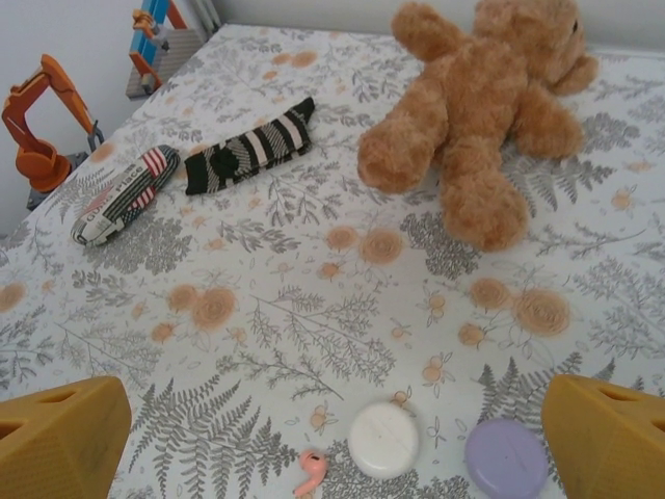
- How far into the scene is the pink earbud at <313, 462>, counting from the camera?
- approximately 29.0 centimeters
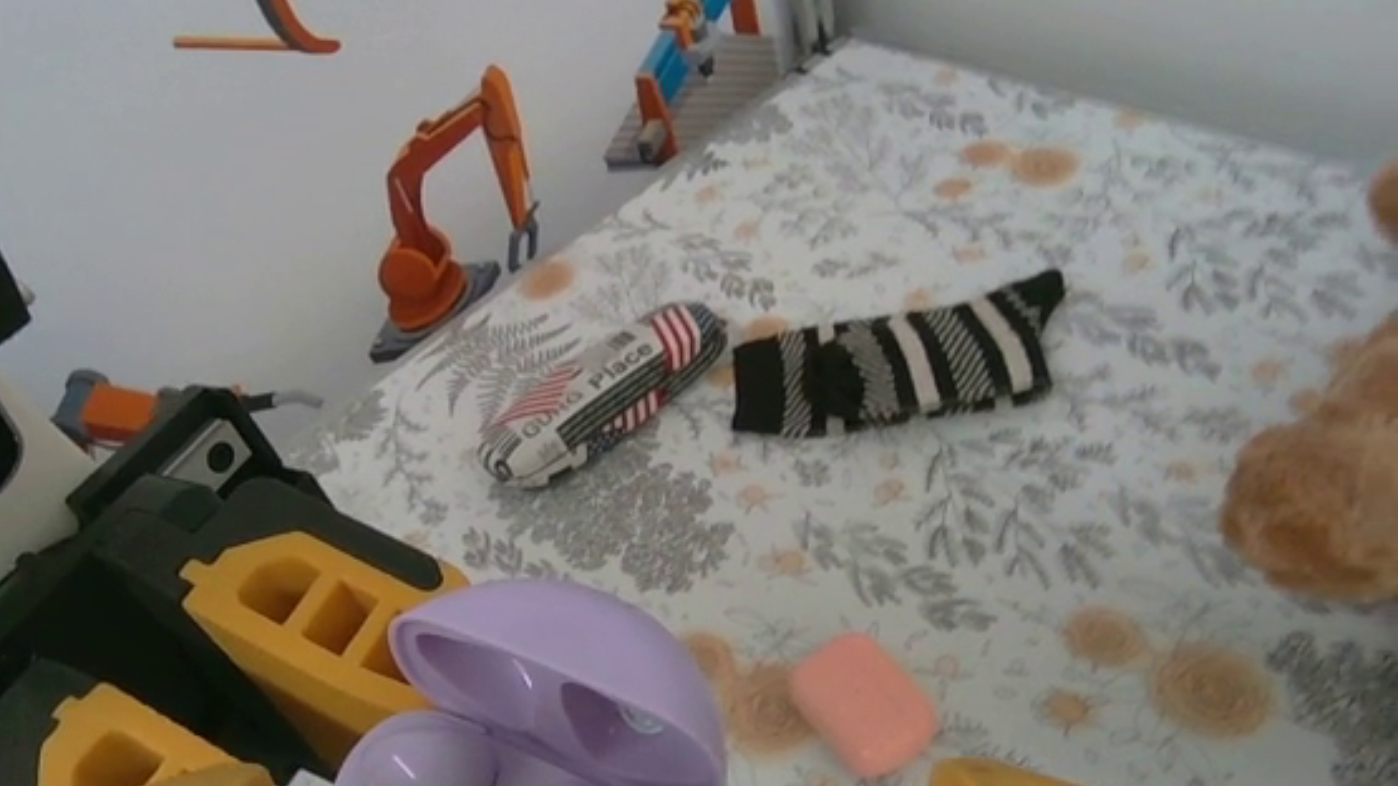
- How far into the scene is the lilac case at <578, 691>, counting from the camera?
- approximately 12.0 centimeters
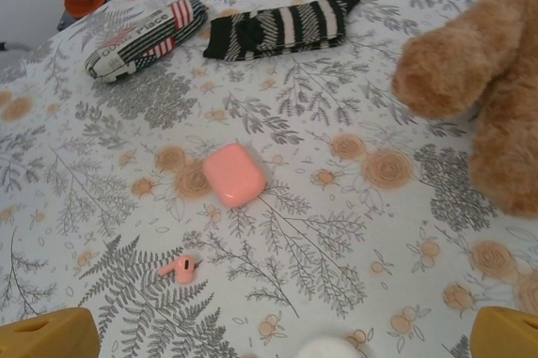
- How far into the scene is the pink case at <236, 178>, counting from the camera?
- approximately 31.8 centimeters
